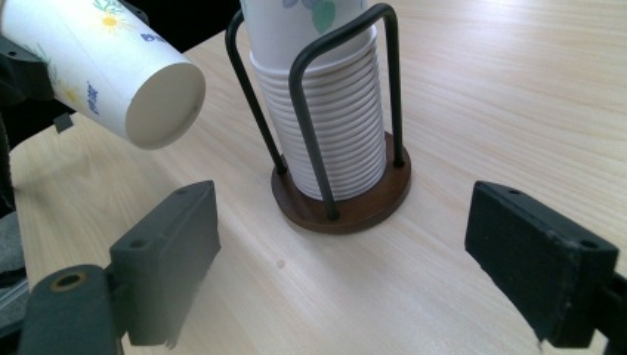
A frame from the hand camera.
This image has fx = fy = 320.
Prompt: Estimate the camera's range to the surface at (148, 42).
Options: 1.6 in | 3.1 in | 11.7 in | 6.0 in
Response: 6.0 in

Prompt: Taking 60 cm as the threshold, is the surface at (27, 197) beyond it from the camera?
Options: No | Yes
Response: No

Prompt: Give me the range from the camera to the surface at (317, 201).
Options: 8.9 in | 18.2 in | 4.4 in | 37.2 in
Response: 8.9 in

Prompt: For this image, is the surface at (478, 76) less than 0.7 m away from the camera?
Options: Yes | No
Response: Yes

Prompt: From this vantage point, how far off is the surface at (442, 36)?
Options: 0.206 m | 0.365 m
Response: 0.365 m

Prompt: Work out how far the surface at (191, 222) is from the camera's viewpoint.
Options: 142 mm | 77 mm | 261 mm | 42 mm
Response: 77 mm

